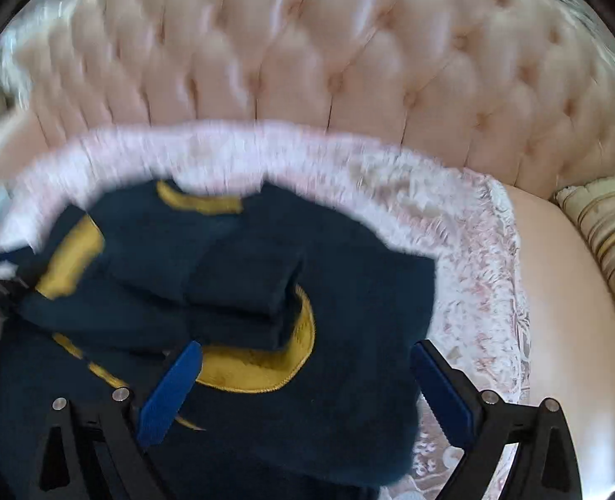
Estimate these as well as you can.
distance from camera to pixel (476, 99), in cm?
30.8
Looking at this photo, is pixel (245, 164) farther from the camera than pixel (220, 96)? True or false?
False
Please compare pixel (506, 275) and pixel (162, 379) and say which is nearer to the camera.
pixel (162, 379)
how far between pixel (476, 99) and pixel (220, 96)
(Unit: cm)
45.2
Please tell me the depth of pixel (332, 109) as seen from the camera. (Unit: cm)
39.4
